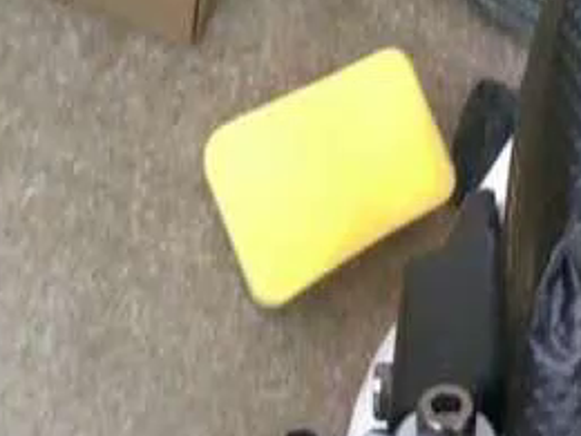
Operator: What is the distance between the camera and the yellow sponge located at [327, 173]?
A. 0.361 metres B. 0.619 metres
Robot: A.
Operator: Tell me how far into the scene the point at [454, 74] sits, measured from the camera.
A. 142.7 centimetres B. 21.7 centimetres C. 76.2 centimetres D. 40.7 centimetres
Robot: D.
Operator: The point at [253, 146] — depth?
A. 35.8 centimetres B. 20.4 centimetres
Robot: A.
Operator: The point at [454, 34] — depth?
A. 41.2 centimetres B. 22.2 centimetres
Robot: A.
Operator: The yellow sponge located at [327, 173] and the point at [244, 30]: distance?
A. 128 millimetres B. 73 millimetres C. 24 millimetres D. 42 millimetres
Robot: B.
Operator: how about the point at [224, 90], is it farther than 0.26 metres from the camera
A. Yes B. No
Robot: A.
